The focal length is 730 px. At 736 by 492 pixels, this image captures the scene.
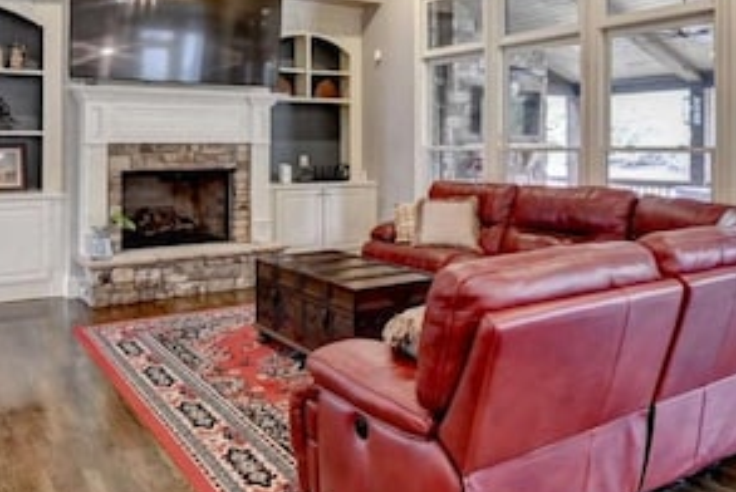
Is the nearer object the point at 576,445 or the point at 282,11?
the point at 576,445

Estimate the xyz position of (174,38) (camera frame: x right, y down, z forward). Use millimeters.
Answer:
(-1676, -1809, 6233)

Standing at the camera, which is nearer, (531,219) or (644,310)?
(644,310)

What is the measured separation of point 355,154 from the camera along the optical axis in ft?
26.1

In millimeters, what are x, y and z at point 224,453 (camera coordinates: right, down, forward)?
(-586, 831, 3211)

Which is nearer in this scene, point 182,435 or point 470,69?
point 182,435

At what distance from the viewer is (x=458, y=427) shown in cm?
204

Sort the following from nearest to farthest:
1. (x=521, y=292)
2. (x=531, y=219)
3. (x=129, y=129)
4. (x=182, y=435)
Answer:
(x=521, y=292)
(x=182, y=435)
(x=531, y=219)
(x=129, y=129)

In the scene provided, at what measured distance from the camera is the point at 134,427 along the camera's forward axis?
352 centimetres

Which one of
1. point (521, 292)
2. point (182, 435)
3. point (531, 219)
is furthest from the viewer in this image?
point (531, 219)

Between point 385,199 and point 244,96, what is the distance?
1886mm

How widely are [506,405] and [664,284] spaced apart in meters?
0.68

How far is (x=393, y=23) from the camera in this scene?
24.0ft

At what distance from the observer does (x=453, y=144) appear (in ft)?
22.7

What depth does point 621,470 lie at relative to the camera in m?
2.51

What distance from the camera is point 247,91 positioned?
679 cm

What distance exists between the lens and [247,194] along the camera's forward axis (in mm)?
6890

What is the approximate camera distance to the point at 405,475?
2.19 m

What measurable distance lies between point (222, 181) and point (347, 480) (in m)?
4.97

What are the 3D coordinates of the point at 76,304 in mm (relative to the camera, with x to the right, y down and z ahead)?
(-2298, 431, 6026)

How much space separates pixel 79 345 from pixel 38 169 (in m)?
2.27

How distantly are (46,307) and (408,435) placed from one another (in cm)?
459

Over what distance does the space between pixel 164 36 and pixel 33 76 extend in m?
1.17
